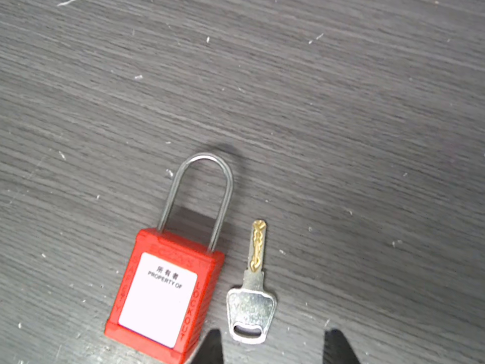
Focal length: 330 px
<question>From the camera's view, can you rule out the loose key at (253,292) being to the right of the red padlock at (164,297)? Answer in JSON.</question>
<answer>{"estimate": "no"}</answer>
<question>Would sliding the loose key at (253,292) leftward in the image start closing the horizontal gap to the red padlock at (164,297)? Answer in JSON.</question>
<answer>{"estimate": "yes"}</answer>
